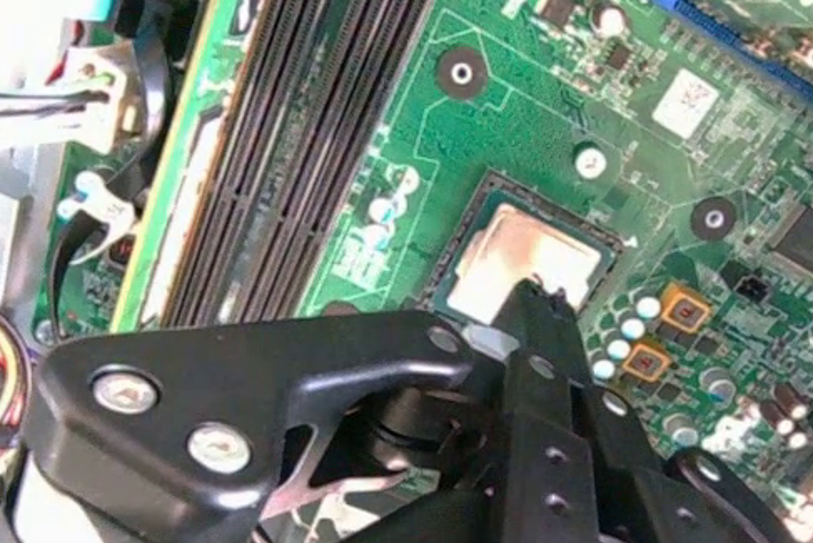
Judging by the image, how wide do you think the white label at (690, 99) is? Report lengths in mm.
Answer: 11 mm
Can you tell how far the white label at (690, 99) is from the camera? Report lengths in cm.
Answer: 16.0 cm
